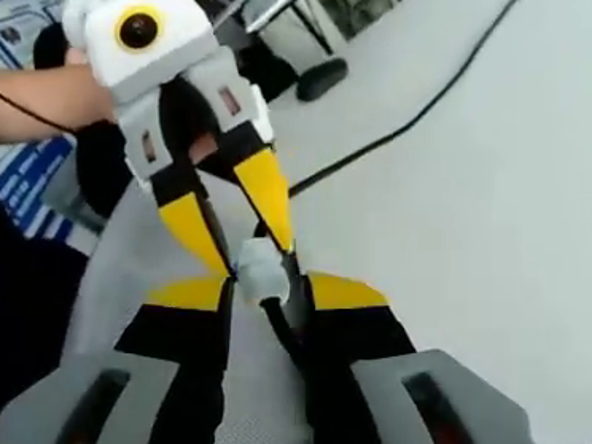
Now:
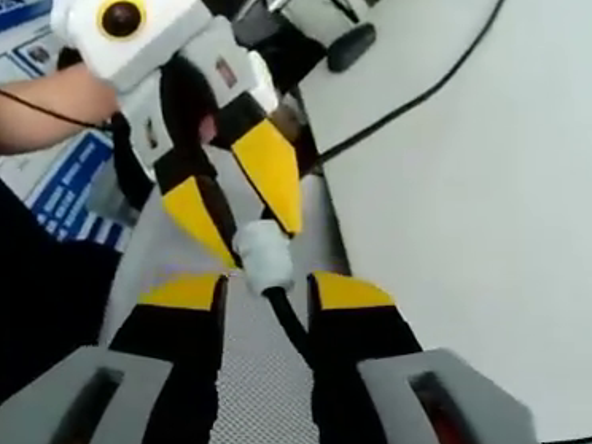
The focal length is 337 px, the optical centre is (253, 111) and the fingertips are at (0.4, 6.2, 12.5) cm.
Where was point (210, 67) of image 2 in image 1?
[214, 93]
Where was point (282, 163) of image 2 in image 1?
[277, 189]
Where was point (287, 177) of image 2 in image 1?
[281, 202]
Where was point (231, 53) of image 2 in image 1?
[235, 83]
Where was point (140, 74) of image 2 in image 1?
[142, 88]
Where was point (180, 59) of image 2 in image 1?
[182, 80]
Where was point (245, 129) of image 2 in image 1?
[247, 155]
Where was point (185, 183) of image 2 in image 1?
[184, 198]
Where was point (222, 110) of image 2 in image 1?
[224, 135]
